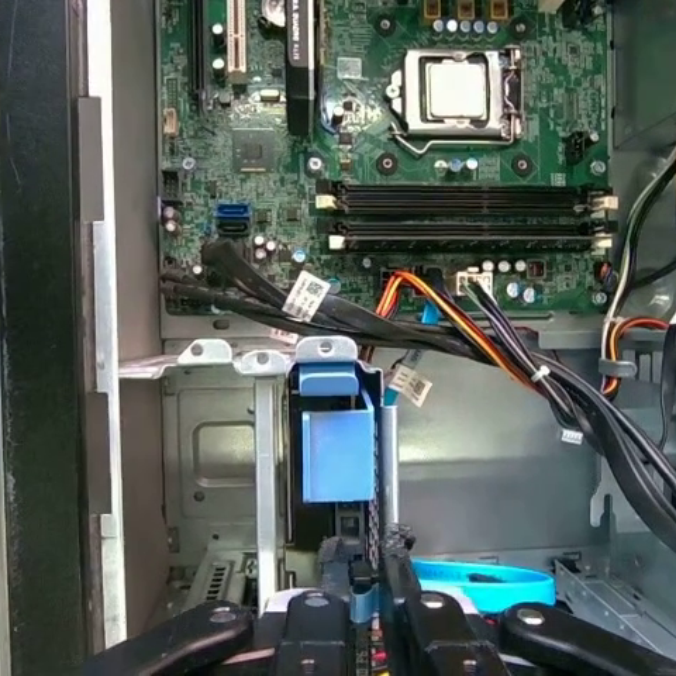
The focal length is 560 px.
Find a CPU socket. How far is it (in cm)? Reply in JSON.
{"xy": [451, 95], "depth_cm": 29.8}
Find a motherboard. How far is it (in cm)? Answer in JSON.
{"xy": [357, 140], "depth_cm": 29.9}
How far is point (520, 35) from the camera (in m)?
0.303
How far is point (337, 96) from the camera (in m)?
0.298
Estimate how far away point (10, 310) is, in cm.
13.6
